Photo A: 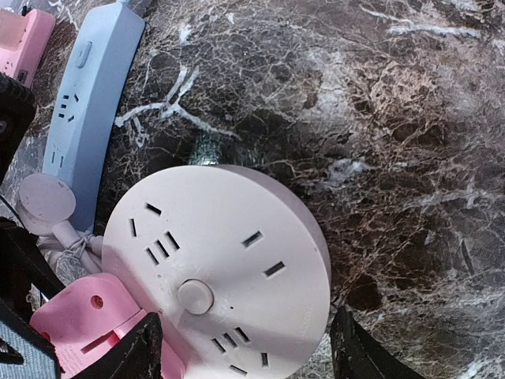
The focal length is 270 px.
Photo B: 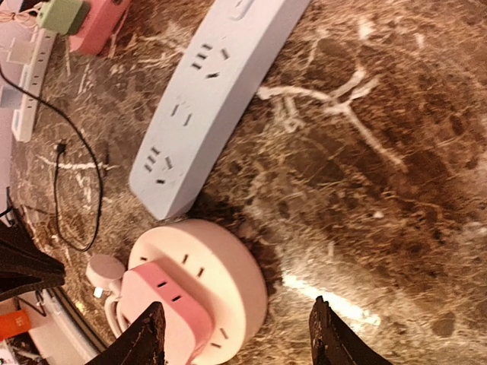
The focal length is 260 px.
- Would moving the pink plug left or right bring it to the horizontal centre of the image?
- Right.
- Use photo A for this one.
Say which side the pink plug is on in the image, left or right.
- Left.
